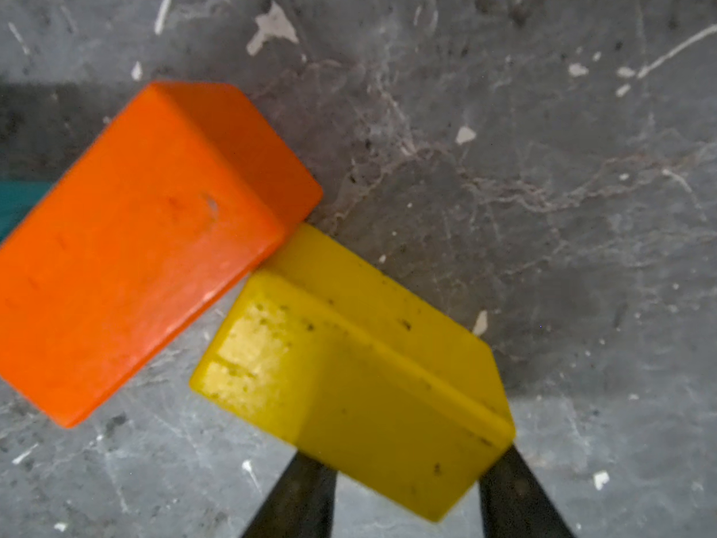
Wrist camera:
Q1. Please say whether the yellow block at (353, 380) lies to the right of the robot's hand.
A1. No

